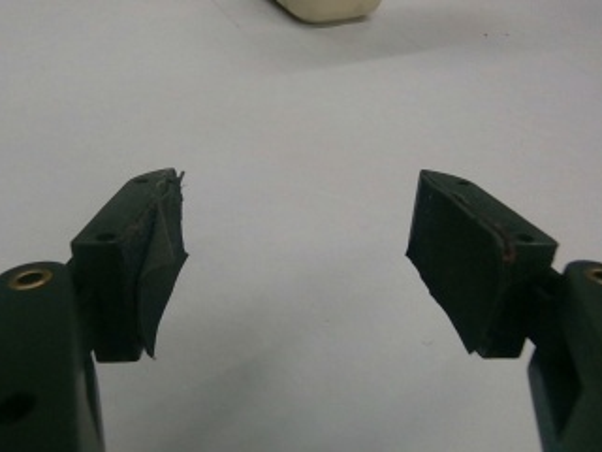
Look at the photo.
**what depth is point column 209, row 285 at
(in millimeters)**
149 mm

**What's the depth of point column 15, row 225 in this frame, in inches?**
5.8 in

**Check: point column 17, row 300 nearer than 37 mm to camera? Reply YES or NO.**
NO

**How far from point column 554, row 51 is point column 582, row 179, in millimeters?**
174 mm

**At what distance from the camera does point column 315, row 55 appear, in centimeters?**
27.2 cm

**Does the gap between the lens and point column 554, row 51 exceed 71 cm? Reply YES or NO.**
NO

